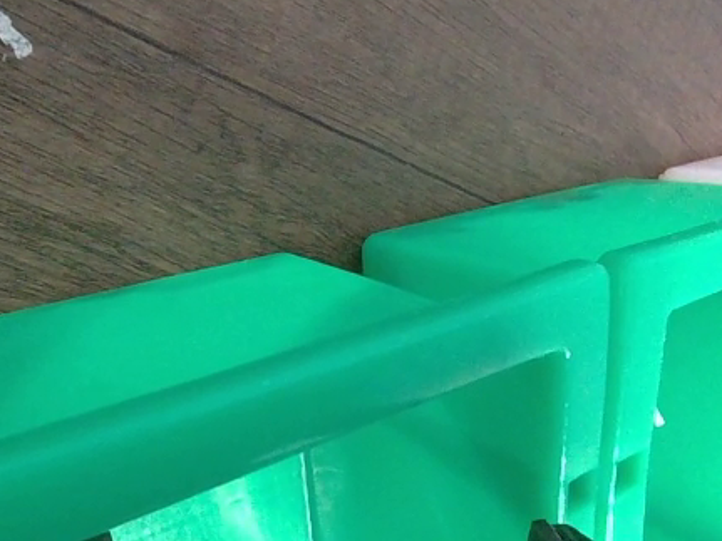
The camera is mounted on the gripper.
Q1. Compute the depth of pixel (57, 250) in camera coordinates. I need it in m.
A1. roughly 0.123 meters

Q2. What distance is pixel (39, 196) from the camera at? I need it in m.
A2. roughly 0.120 meters

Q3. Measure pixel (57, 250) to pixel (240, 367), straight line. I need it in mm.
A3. roughly 75 millimeters

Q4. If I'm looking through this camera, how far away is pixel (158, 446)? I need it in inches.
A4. roughly 2.3 inches

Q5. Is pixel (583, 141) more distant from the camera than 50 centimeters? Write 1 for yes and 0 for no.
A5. 0

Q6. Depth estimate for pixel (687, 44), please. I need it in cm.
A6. roughly 22.6 centimeters

